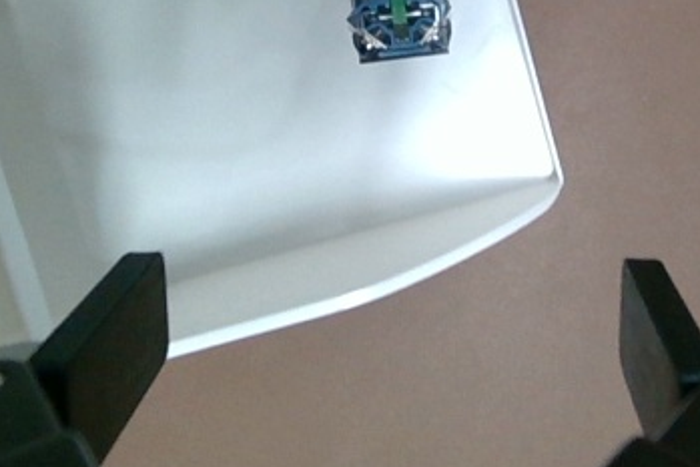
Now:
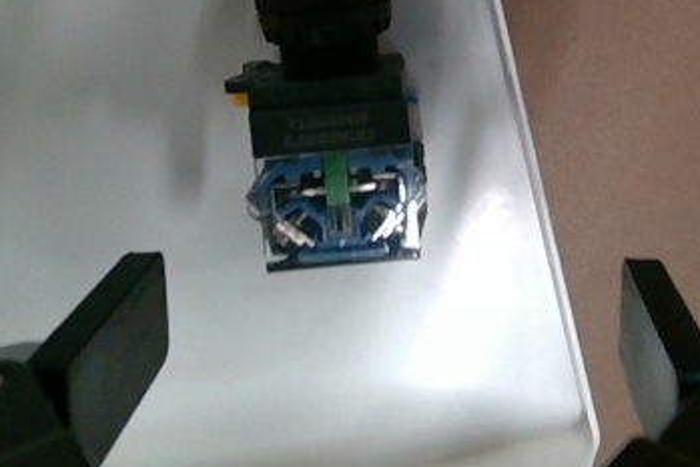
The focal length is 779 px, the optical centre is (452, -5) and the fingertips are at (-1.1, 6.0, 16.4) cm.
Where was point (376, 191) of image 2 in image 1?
[421, 15]
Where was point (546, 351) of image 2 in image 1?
[527, 129]
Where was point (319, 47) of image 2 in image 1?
out of view
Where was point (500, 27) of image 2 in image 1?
out of view
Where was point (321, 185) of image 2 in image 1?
[390, 12]
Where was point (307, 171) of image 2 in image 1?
[381, 3]
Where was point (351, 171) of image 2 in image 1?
[407, 3]
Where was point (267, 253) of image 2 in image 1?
[359, 54]
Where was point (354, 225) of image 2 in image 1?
[409, 35]
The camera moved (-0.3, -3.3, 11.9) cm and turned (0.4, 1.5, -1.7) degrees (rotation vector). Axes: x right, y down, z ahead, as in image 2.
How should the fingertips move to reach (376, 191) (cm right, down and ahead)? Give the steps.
Same point in image 1: (421, 15)
Lens distortion: small
Corrected for the turn = (421, 15) rotated by (-0.4, -1.5, 1.7) degrees = (400, 19)
Shift in y = 19 − 191 = -172 px
Pixels from centre = 19 − (-5) = 24 px
Depth = (focal length × move down − pixels from centre × move ahead) / shift = (779 × (-3.3) − 24 × 11.9) / (-172) = (-2570.7 − 285.6) / (-172) = -2856.3 / (-172) = 16.6 cm
Right of the camera = (x − centre x) × depth / focal length = (376 − 452) × 16.6 / 779 = -1.6 cm
Down from the camera = (y − centre y) × depth / focal length = (191 − (-5)) × 16.6 / 779 = 4.2 cm
Offset = (right, down, depth) − fingertips = (-1.6, 4.2, 16.6) − (-1.1, 6.0, 16.4) = (-0.5, -1.8, 0.2) cm
Is that point where the fingertips would close? maybe
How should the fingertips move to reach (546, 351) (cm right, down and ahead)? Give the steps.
Same point in image 1: (527, 129)
Lens distortion: small
Corrected for the turn = (527, 129) rotated by (-0.4, -1.5, 1.7) degrees = (502, 136)
Shift in y = 136 − 351 = -215 px
Pixels from centre = 136 − (-5) = 141 px
Depth = (focal length × move down − pixels from centre × move ahead) / shift = (779 × (-3.3) − 141 × 11.9) / (-215) = (-2570.7 − 1677.9) / (-215) = -4248.6 / (-215) = 19.8 cm
Right of the camera = (x − centre x) × depth / focal length = (546 − 452) × 19.8 / 779 = 2.4 cm
Down from the camera = (y − centre y) × depth / focal length = (351 − (-5)) × 19.8 / 779 = 9.0 cm
Offset = (right, down, depth) − fingertips = (2.4, 9.0, 19.8) − (-1.1, 6.0, 16.4) = (3.5, 3.0, 3.4) cm
Is that point where the fingertips would close? no
